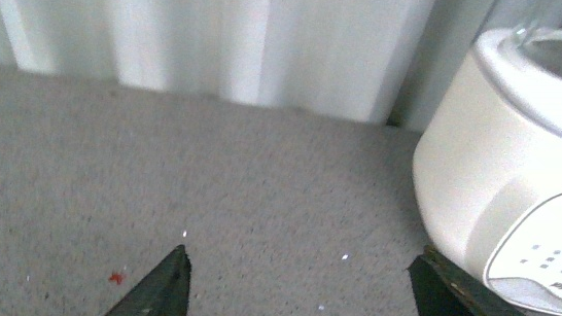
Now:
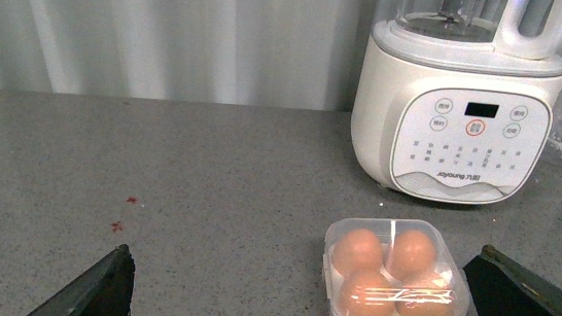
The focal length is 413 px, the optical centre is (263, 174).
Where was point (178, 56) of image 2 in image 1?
[186, 37]
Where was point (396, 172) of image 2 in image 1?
[493, 274]
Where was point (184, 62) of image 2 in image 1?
[194, 46]
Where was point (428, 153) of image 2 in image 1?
[548, 261]
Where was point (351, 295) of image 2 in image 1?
out of view
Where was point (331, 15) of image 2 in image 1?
[402, 6]
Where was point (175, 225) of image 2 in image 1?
out of view
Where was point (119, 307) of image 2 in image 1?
on the gripper
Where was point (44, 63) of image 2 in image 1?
[5, 29]
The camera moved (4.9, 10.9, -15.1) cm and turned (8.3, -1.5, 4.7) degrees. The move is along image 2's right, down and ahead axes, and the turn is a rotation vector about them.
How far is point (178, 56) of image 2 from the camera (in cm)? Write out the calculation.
Same point in image 1: (186, 37)
Lens distortion: small
Corrected for the turn = (186, 37) rotated by (-8.3, 1.5, -4.7) degrees = (192, 107)
Parallax in y = 107 - 56 = 51 px
Pixels from centre = 107 - 174 = -67 px
Depth = (focal length * move down - pixels from centre * move ahead) / parallax = (413 * 10.9 - (-67) * (-15.1)) / 51 = (4501.7 - 1011.7) / 51 = 3490 / 51 = 68.4 cm
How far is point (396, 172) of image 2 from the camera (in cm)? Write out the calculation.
Same point in image 1: (493, 274)
Lens distortion: small
Corrected for the turn = (493, 274) rotated by (-8.3, 1.5, -4.7) degrees = (529, 321)
Parallax in y = 321 - 172 = 149 px
Pixels from centre = 321 - 174 = 147 px
Depth = (focal length * move down - pixels from centre * move ahead) / parallax = (413 * 10.9 - 147 * (-15.1)) / 149 = (4501.7 - (-2219.7)) / 149 = 6721.4 / 149 = 45.1 cm
